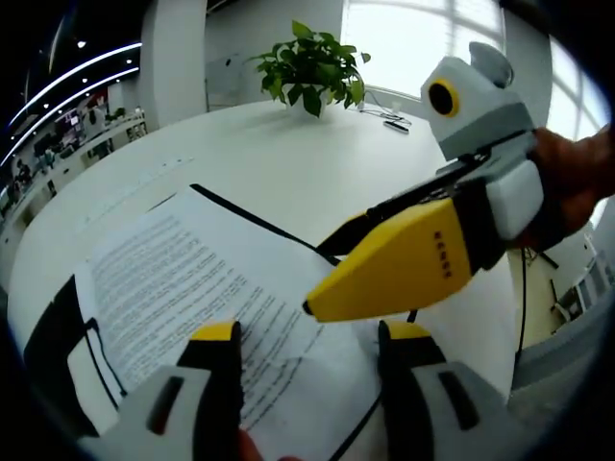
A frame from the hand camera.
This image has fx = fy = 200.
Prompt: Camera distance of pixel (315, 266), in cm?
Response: 15.3 centimeters

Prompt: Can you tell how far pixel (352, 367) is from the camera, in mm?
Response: 96 millimeters

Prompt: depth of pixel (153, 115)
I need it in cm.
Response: 163.5 centimeters

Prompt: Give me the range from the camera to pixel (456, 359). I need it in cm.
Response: 10.5 centimeters

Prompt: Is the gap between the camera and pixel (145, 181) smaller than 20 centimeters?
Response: no

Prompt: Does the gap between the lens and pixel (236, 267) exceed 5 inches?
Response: yes

